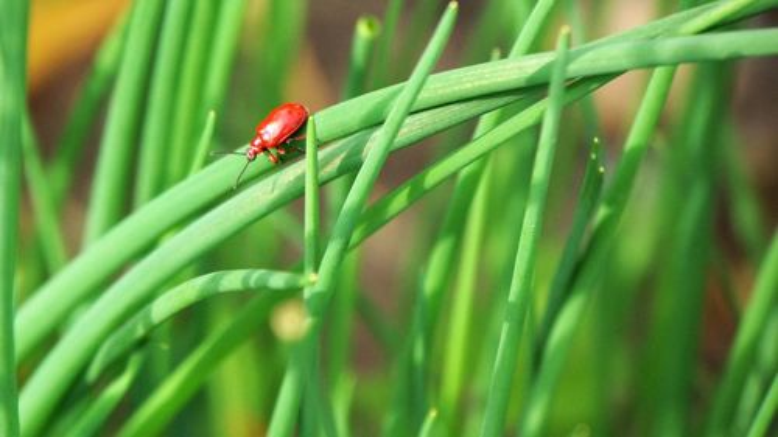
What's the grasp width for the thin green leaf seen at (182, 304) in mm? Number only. 2
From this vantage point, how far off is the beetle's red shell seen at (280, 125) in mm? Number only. 171
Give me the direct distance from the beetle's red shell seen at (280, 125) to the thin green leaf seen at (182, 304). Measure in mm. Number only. 25
